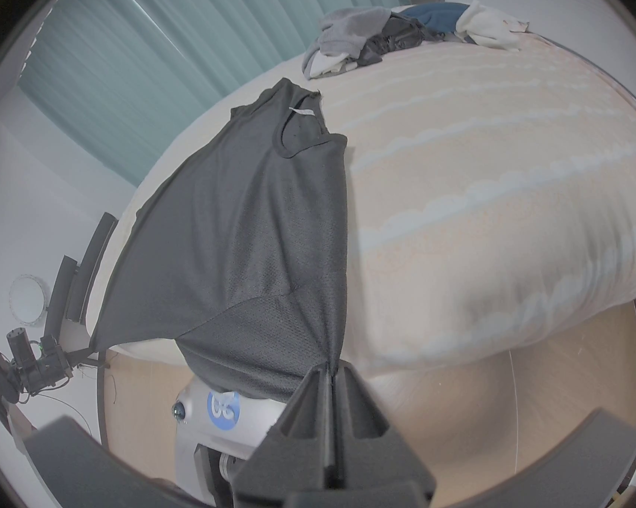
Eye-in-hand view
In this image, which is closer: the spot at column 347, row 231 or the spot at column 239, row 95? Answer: The spot at column 347, row 231.
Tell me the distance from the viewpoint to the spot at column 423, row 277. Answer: 9.6 cm.
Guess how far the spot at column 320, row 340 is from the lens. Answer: 10.3 cm.
